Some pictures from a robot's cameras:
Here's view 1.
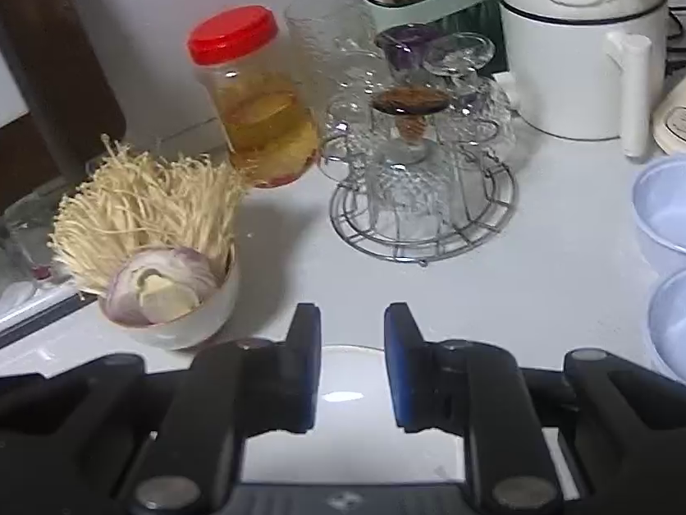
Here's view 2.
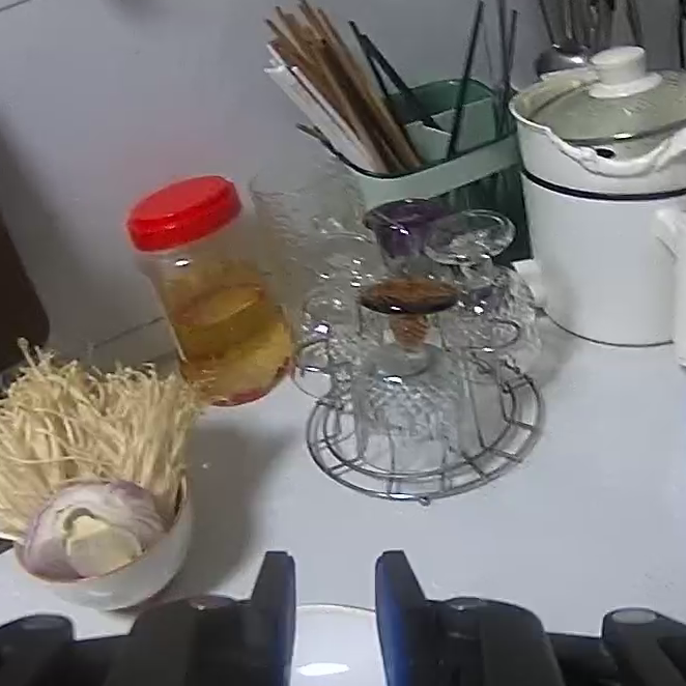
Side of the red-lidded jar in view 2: left.
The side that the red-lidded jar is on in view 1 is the left.
